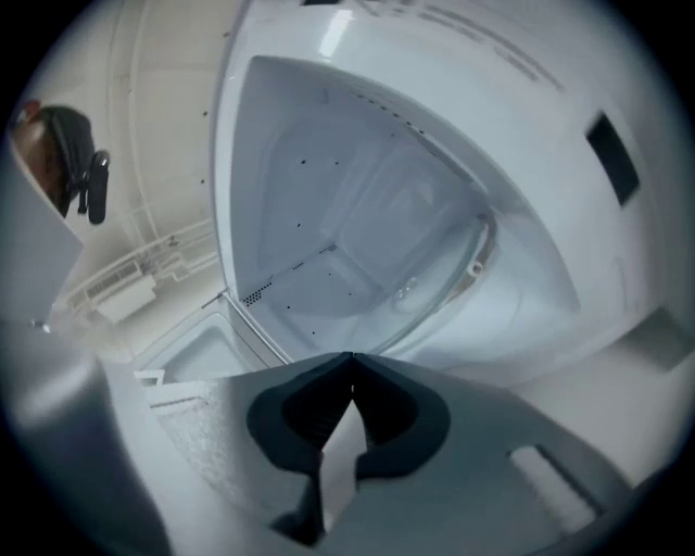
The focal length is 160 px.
how far away is point (x=205, y=280) from the camera in this shot 2.239 m
Who's closer to the camera, point (x=340, y=306) or point (x=375, y=270)? Point (x=340, y=306)
Can you tell if point (x=205, y=251) is closer to the camera than point (x=228, y=341)? No
